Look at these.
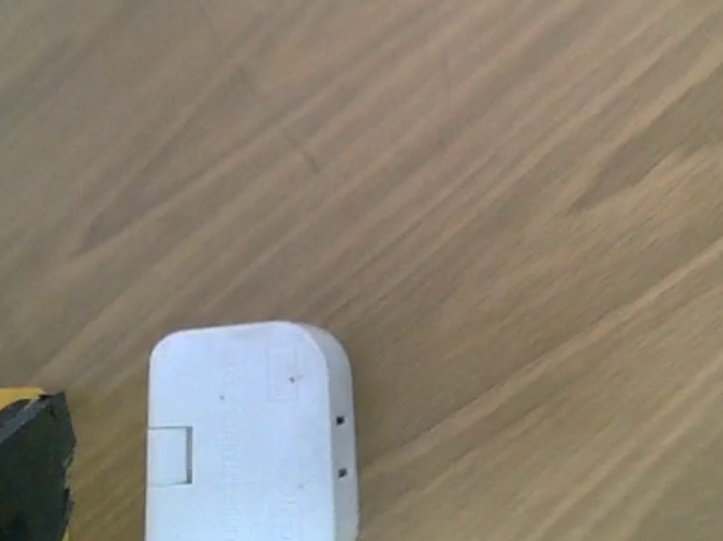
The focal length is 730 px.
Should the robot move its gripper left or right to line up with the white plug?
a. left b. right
a
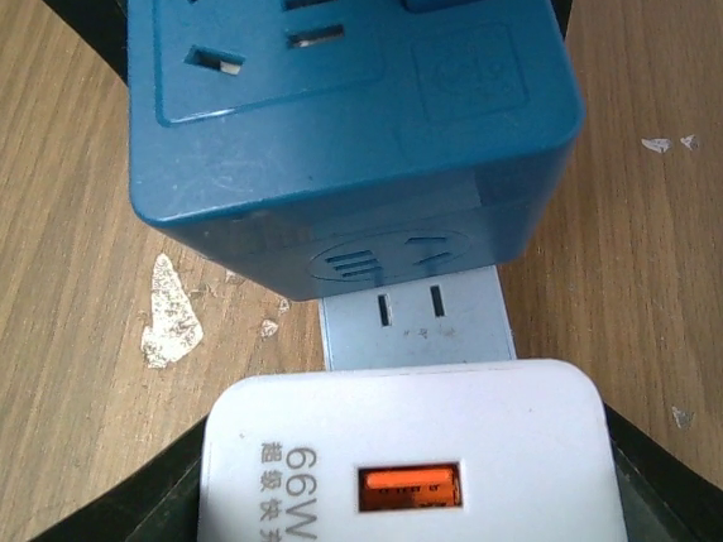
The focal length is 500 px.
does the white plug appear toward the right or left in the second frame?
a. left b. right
b
